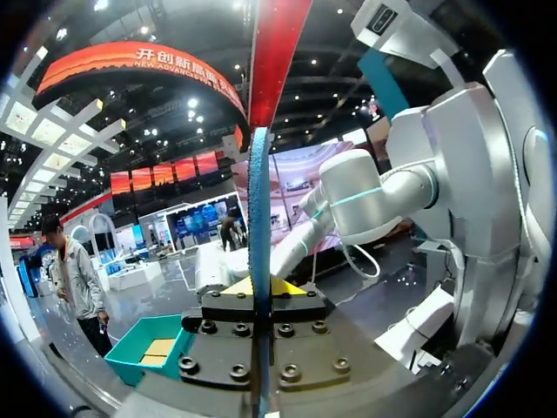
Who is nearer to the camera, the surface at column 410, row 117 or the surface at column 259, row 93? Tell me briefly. Should be the surface at column 410, row 117.
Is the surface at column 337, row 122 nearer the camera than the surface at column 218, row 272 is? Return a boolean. false
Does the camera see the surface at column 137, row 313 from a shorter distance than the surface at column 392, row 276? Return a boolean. false
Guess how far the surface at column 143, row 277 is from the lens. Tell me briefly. I'd estimate 12.6 feet.
